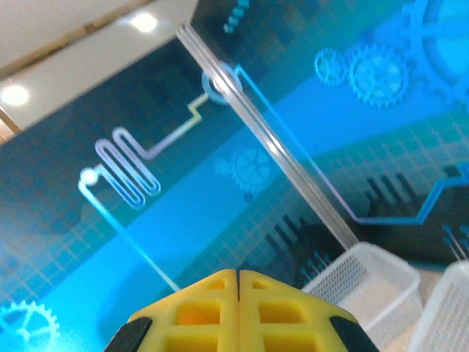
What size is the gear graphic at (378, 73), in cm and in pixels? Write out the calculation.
True span: about 12.1 cm
Opposite edges: (376, 106), (381, 45)
Apparent span = sqrt((381 - 376)^2 + (106 - 45)^2) = 61 px
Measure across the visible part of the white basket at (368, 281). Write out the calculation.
True span: about 24.9 cm
Opposite edges: (334, 261), (413, 321)
Apparent span = sqrt((413 - 334)^2 + (321 - 261)^2) = 99 px
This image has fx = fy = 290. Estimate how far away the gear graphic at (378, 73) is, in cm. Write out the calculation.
Distance from the camera = focal length * true span / apparent span = 290 * 12.1 / 61 = 57.5 cm
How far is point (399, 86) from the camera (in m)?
0.526
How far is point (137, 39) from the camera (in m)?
2.610
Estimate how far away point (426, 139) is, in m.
0.557
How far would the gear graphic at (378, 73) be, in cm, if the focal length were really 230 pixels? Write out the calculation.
Distance from the camera = focal length * true span / apparent span = 230 * 12.1 / 61 = 45.6 cm
